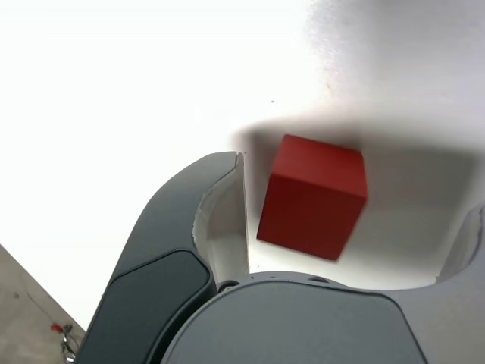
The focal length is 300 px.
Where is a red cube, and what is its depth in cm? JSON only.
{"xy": [315, 199], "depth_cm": 12.0}
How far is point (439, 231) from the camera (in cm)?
16.1
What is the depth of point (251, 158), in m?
0.168
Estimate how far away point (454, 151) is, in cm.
13.6
